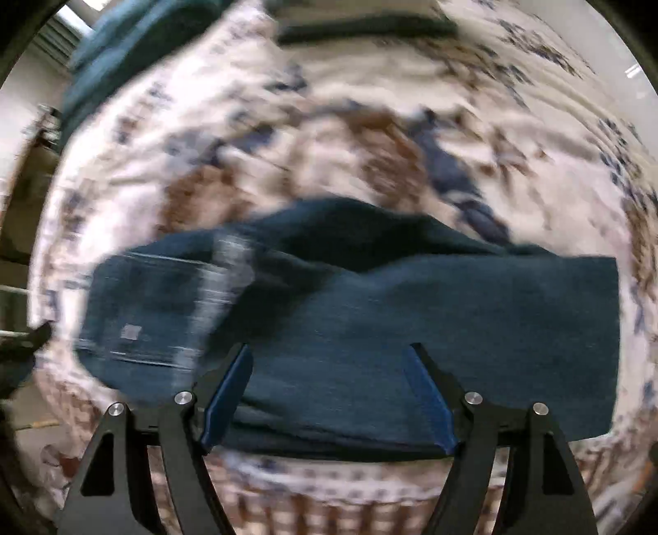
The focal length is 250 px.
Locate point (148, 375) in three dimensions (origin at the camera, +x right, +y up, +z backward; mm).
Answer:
(-165, -90, -182)

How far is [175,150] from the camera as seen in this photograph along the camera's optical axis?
26.0 cm

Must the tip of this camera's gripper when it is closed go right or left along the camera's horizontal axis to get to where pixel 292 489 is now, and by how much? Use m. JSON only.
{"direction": "left", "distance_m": 0.033}

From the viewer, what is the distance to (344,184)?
215 millimetres

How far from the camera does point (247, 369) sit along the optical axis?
0.104 metres

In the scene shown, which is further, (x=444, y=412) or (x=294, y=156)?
(x=294, y=156)

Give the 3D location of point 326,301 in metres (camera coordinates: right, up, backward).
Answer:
(0.001, -0.016, -0.185)

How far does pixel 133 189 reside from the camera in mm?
264

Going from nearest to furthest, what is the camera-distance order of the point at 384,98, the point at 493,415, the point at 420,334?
the point at 493,415, the point at 420,334, the point at 384,98

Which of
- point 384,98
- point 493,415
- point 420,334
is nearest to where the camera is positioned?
point 493,415

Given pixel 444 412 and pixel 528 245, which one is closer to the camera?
pixel 444 412

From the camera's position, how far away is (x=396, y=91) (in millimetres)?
221

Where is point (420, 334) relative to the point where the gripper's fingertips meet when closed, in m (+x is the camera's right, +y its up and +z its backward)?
(0.063, -0.001, -0.033)

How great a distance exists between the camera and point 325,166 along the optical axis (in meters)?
0.220

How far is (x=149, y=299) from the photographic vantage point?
200 mm

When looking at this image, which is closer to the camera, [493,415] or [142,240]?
[493,415]

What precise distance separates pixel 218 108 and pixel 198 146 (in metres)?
0.066

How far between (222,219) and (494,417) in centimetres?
25.3

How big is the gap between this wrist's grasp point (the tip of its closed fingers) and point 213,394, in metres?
0.067

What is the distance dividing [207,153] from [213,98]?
0.111 meters

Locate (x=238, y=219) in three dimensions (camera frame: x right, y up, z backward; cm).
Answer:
(-8.3, 5.7, -22.7)

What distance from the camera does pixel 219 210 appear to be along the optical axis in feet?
0.763

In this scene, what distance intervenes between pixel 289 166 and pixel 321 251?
0.099 metres

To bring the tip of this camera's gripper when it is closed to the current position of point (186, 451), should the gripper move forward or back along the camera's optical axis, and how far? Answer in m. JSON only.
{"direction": "back", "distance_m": 0.080}

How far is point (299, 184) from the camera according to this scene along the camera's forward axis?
22.2 cm

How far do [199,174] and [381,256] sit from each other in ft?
0.717

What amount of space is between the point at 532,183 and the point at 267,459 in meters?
0.376
